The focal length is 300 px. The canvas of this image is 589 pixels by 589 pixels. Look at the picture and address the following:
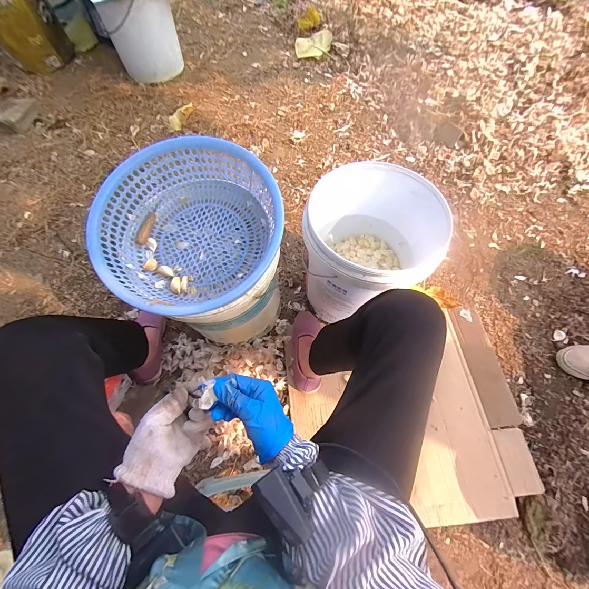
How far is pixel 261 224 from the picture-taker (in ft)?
2.08

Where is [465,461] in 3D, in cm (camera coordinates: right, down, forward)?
(42.0, 41.1, 73.2)

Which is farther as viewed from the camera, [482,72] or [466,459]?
[482,72]

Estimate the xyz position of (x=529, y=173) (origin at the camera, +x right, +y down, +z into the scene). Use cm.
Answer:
(90.5, -46.7, 114.5)

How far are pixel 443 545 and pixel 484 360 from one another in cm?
45.5

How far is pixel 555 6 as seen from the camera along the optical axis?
154.1 centimetres

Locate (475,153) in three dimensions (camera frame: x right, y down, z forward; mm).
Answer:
(694, -541, 1139)

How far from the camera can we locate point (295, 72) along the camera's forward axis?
4.604ft

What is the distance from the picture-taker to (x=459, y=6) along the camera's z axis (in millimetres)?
1541

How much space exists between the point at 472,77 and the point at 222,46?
45.88 inches

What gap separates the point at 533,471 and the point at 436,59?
5.080 feet

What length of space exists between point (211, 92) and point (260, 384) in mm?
1405

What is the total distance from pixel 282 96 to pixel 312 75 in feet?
0.66

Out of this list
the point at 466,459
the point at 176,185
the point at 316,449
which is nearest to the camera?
the point at 316,449

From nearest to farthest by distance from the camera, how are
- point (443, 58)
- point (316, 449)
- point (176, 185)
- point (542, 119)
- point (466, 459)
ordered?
point (316, 449), point (176, 185), point (466, 459), point (542, 119), point (443, 58)

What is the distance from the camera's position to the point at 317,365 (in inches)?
27.60

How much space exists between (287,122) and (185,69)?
587 mm

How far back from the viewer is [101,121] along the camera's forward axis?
1.20 m

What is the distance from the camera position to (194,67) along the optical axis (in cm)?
138.7

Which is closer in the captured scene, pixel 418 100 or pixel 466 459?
pixel 466 459

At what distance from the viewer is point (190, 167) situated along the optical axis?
2.051 feet

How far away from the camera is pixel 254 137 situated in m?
1.21
